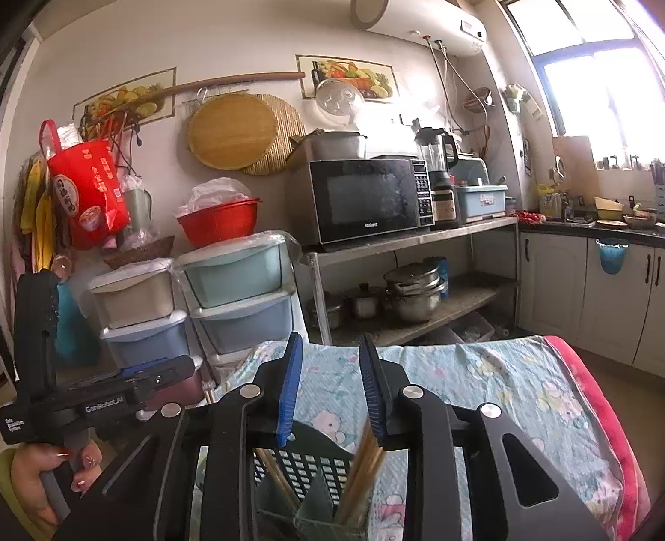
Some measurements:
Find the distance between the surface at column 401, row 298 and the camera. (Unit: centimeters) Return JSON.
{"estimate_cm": 97.8}
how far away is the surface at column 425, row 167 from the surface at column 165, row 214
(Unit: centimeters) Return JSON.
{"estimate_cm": 104.3}
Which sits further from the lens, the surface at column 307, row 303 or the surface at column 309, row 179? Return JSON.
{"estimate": "surface at column 307, row 303"}
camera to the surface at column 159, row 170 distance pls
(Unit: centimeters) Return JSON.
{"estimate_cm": 85.5}
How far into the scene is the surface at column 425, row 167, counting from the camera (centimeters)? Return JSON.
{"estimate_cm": 91.5}
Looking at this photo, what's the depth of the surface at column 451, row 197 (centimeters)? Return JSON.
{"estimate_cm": 96.1}
